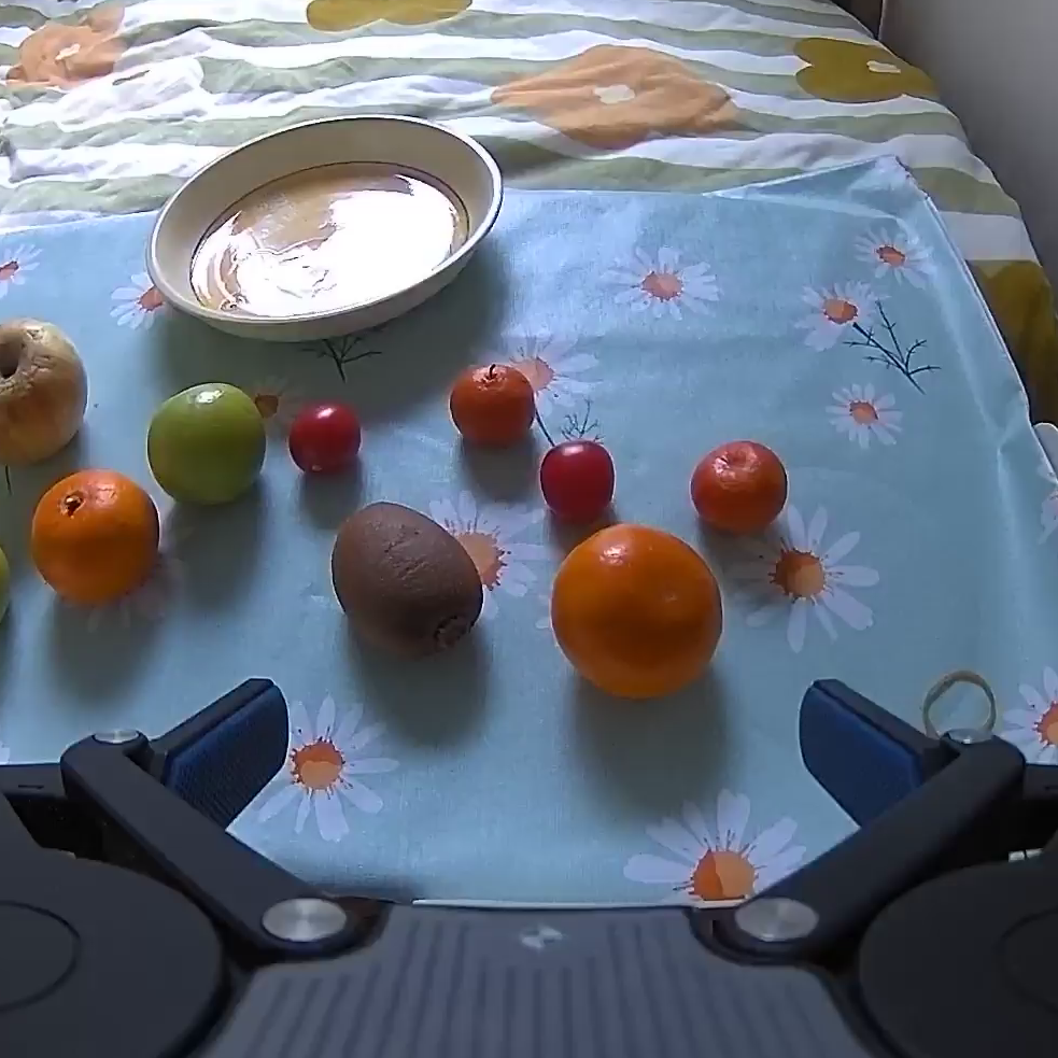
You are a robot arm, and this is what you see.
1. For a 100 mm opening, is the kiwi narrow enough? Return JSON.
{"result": true}
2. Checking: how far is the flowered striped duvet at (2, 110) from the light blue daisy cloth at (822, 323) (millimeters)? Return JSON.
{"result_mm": 1266}
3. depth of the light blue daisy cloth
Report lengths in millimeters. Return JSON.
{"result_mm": 408}
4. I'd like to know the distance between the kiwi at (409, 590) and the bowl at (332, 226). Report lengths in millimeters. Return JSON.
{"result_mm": 266}
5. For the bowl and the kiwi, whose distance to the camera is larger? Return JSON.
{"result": "bowl"}
